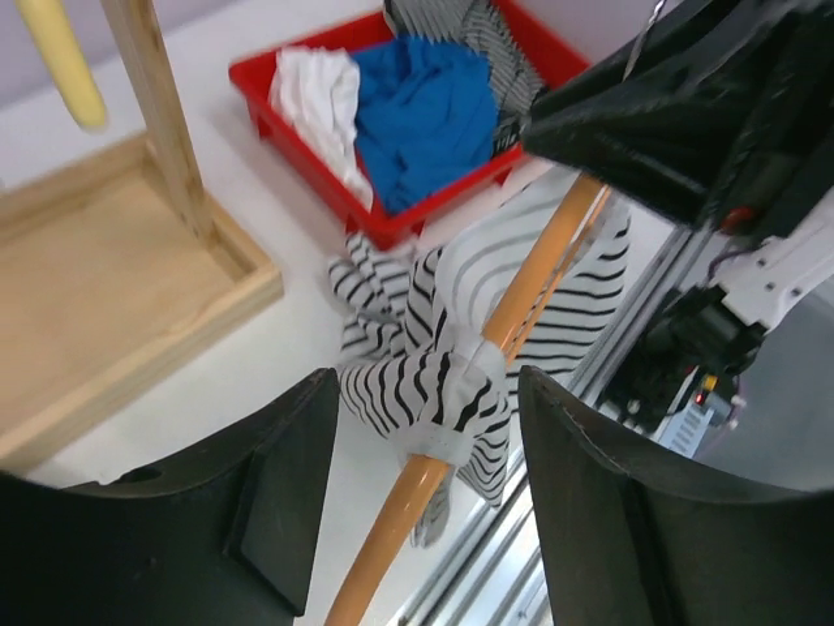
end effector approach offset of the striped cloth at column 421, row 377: 0.8 in
